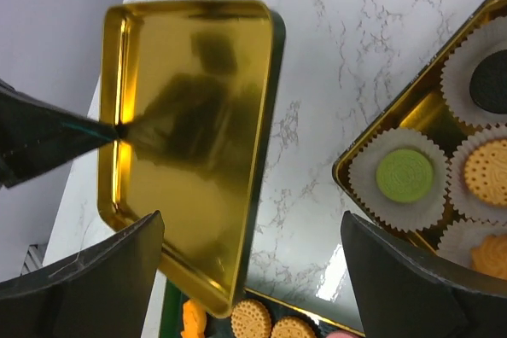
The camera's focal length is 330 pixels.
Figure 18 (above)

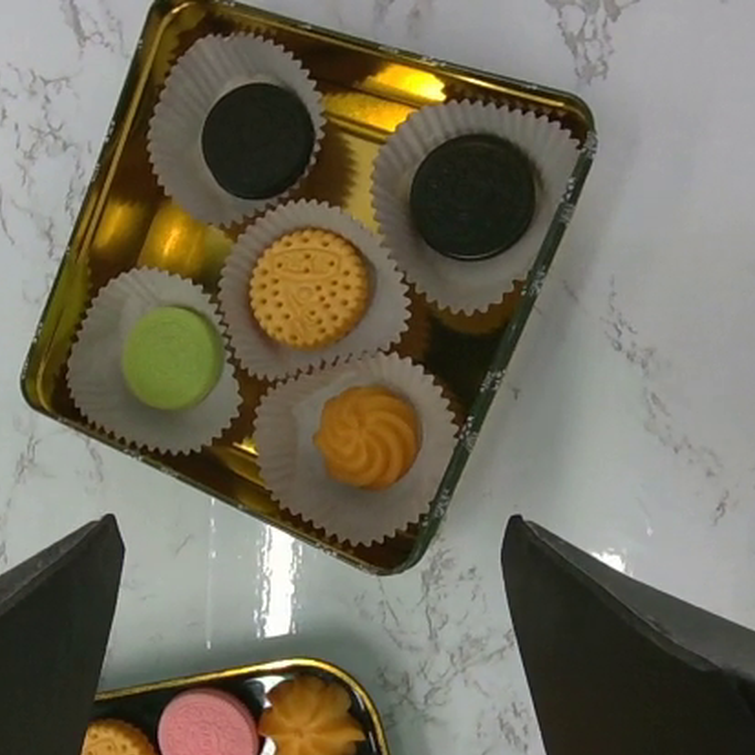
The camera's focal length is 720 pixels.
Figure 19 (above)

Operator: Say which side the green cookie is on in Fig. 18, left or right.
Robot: Right.
